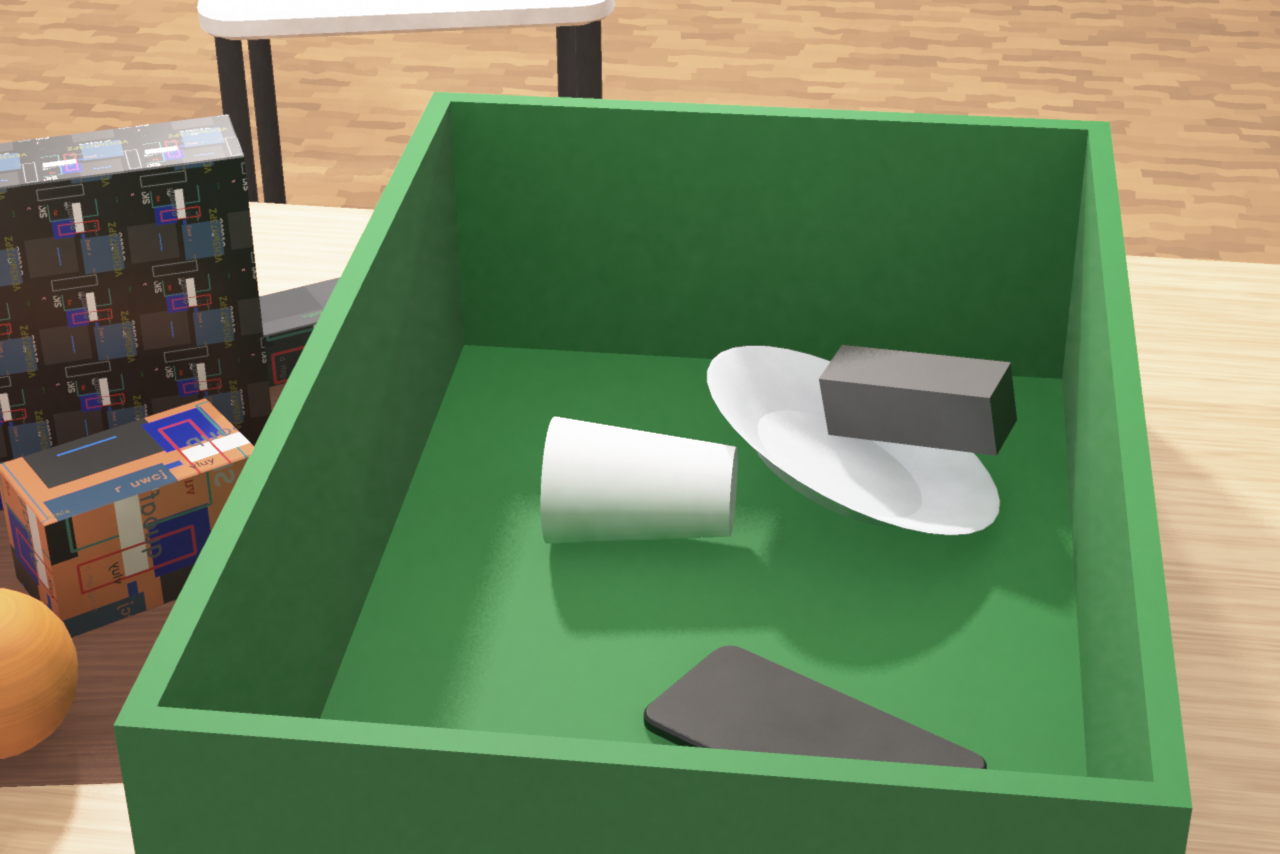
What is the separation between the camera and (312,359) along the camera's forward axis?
3.579ft

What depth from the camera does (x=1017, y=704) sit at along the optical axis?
3.701ft

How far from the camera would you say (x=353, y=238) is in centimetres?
157.2

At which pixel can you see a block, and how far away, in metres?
(919, 399), 1.250 metres

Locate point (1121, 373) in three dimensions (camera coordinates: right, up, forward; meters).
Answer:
(0.228, 0.025, 1.074)

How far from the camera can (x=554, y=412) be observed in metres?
1.368

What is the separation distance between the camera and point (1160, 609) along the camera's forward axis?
915 mm

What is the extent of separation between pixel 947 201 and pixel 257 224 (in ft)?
1.687

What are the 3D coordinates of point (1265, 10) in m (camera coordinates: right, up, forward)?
(0.986, 0.656, 3.577)

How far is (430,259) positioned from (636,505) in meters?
0.216

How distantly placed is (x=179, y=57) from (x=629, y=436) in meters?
2.398

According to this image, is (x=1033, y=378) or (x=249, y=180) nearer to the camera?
(x=1033, y=378)

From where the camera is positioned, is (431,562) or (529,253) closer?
(431,562)

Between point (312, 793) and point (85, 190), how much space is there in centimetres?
46.4

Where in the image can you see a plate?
(840, 465)

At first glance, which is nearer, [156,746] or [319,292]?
[156,746]

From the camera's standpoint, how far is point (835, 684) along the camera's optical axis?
3.749 feet

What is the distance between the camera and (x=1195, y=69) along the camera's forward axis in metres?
3.379

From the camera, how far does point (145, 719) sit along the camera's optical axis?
86.0 cm
